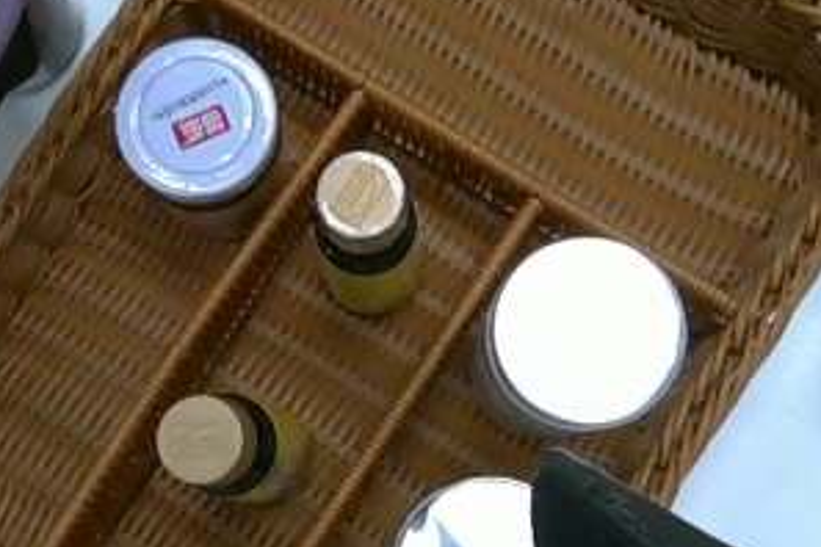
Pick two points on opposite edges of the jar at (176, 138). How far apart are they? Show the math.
Physical size ≈ 6.0 cm
Endpoints: (117, 138), (277, 138)
Apparent size = 277 − 117 = 160 px
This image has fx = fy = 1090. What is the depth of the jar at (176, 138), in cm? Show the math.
Depth = focal length × physical size ÷ apparent size = 1090 × 6.0 ÷ 160 = 40.9 cm
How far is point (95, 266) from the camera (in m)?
0.505
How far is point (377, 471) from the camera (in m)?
0.475
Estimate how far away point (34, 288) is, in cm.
50.4
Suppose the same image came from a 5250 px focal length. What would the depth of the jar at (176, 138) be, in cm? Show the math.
Depth = focal length × physical size ÷ apparent size = 5250 × 6.0 ÷ 160 = 196.9 cm
